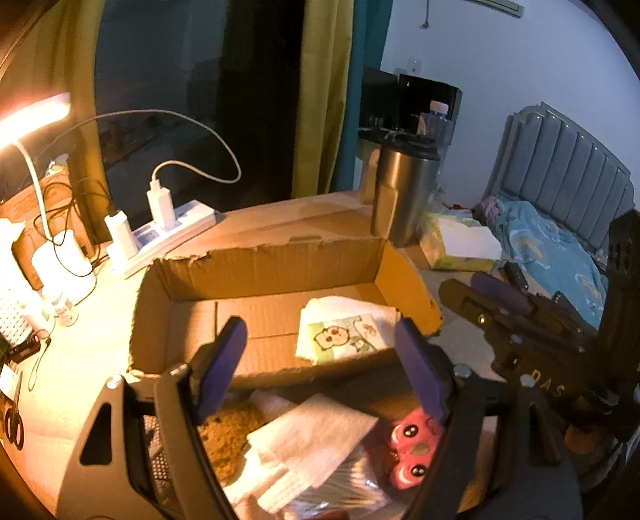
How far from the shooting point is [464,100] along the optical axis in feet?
4.320

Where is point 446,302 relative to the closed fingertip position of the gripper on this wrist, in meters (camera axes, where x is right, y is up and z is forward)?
(0.085, 0.006, 0.014)

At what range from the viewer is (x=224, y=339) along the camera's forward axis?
9.1 cm

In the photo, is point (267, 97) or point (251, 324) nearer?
point (251, 324)

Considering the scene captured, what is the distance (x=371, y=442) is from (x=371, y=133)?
1.251 metres

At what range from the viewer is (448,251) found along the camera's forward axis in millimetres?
306

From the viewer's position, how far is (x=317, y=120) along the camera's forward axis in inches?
30.07

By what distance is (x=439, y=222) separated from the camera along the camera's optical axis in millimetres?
329

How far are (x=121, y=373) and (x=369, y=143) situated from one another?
116.0 cm

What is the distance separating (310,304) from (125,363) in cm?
22.1

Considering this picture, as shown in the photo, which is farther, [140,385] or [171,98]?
[171,98]

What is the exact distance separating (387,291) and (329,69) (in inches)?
30.61

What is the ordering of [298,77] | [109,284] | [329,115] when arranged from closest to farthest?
[109,284] → [298,77] → [329,115]

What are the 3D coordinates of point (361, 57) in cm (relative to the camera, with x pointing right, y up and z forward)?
(16.9, 79.8, 71.7)

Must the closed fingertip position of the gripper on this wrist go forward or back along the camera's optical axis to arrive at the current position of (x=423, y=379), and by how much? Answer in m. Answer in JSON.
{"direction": "back", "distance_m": 0.054}

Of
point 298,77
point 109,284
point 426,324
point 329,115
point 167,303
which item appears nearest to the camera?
point 426,324

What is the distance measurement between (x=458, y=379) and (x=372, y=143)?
112.6 cm

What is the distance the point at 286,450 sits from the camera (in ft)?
0.403

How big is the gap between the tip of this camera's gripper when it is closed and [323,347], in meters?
0.078

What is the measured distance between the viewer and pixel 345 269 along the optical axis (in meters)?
0.283

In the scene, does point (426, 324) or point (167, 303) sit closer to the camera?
point (426, 324)

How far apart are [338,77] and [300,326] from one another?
883 millimetres

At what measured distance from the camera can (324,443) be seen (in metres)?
0.134

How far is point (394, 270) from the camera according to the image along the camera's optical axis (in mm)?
262

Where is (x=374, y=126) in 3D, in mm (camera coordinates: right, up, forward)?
(354, 835, 1366)

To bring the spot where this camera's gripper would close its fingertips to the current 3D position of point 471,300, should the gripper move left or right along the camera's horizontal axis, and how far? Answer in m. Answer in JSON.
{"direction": "right", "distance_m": 0.093}

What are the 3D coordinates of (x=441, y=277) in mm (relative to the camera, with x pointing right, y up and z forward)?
(180, -28, 328)
